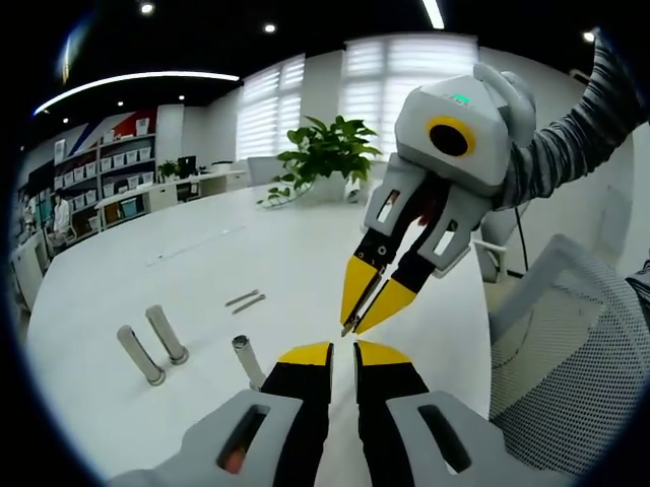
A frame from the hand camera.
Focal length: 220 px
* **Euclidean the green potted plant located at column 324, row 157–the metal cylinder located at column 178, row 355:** 767 millimetres
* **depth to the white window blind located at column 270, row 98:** 2985 millimetres
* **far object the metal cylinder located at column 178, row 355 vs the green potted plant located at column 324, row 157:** The green potted plant
